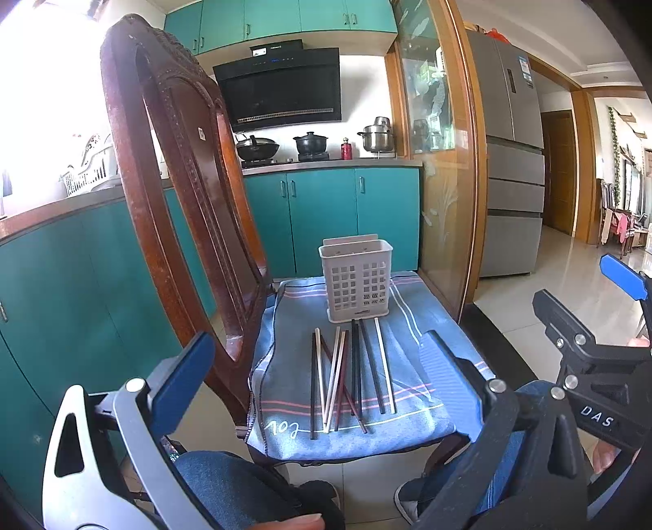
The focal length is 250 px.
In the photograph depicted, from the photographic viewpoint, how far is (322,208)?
1.268m

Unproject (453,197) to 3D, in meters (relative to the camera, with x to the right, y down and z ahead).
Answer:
(0.582, -0.280, 0.911)

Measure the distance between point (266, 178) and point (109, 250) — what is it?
853mm

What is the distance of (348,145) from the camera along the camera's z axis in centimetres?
143.6

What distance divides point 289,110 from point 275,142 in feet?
0.905

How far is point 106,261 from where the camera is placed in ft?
1.712

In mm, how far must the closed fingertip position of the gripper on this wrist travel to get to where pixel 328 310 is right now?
354

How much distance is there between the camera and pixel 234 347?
0.972 ft

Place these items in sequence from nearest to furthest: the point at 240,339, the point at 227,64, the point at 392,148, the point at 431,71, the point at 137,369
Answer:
the point at 240,339 < the point at 137,369 < the point at 431,71 < the point at 227,64 < the point at 392,148

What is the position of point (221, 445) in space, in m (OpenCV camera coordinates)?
(-0.271, 0.520, 0.537)

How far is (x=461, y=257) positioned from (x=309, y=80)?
1282mm

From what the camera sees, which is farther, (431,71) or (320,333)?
(431,71)

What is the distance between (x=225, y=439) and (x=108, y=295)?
530 mm

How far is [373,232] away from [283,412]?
3.793 ft

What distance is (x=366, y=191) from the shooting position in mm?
1225

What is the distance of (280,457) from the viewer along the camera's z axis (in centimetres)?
22.3

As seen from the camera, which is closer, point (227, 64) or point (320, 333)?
point (320, 333)

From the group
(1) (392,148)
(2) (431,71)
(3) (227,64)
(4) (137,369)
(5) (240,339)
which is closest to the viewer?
(5) (240,339)

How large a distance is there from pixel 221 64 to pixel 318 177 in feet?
3.438

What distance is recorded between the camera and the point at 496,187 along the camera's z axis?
3.415ft

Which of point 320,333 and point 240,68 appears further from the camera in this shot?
point 240,68

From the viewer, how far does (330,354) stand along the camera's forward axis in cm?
37.5

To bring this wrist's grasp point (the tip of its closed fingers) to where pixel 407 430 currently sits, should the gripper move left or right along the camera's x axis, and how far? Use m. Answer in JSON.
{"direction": "right", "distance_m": 0.109}

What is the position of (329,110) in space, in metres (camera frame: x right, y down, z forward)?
(0.086, -0.978, 1.370)

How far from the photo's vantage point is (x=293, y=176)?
1.205 metres

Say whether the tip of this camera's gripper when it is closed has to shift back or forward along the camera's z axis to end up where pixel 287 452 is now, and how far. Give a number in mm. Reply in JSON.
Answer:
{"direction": "forward", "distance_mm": 97}

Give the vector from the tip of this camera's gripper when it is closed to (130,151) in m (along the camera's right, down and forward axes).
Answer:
(-0.152, -0.128, 0.017)
